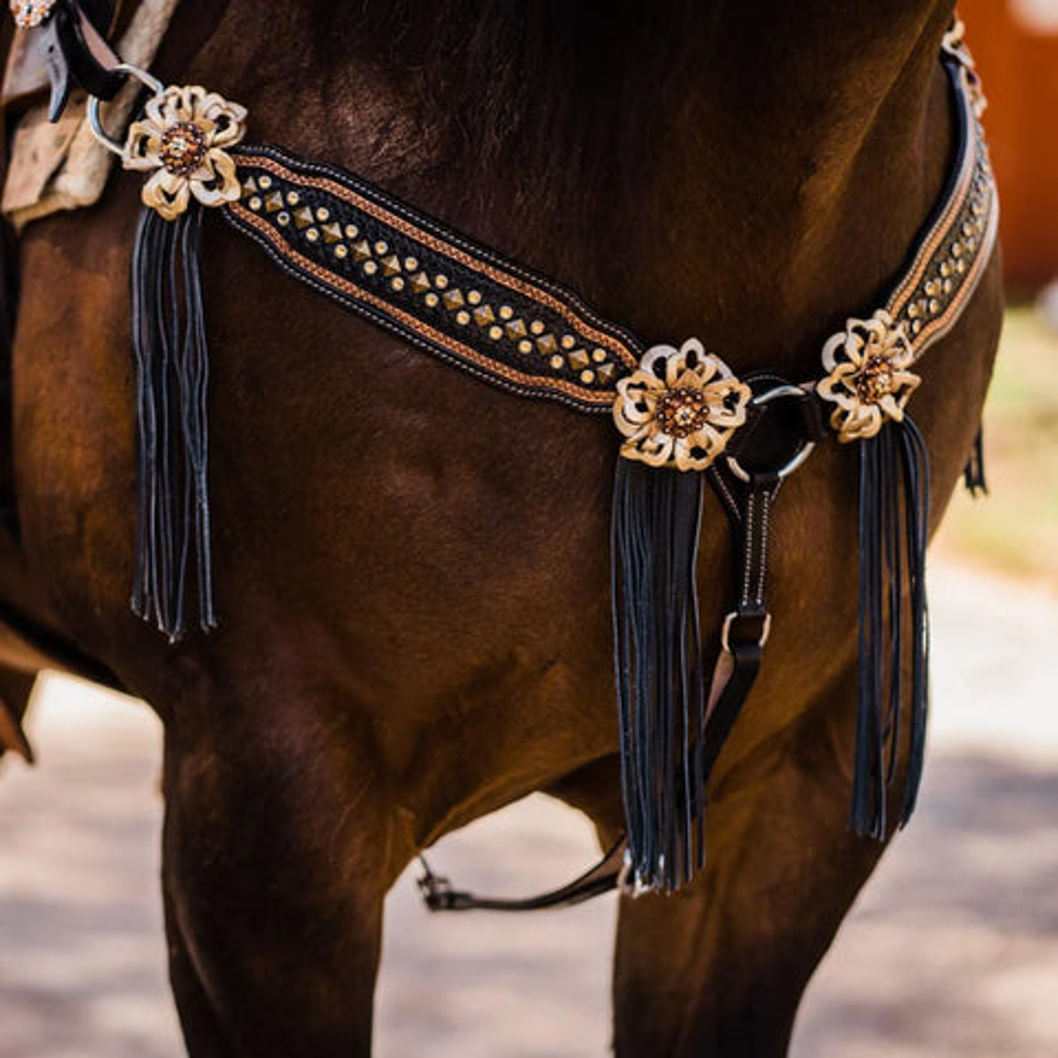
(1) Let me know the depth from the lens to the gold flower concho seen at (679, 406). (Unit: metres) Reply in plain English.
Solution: It's roughly 1.89 metres from the lens.
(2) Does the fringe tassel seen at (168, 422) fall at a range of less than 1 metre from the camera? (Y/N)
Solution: N
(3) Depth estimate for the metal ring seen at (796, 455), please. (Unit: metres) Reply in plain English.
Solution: Around 1.94 metres.
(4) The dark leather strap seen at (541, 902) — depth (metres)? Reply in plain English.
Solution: 2.30 metres.
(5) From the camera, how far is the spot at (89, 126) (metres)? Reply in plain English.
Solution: Its depth is about 1.98 metres.
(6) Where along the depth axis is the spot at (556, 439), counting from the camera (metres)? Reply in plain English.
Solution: The camera is 1.90 metres from the spot at (556, 439).
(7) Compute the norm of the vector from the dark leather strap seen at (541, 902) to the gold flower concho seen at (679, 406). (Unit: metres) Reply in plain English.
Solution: Best guess: 0.53 metres.
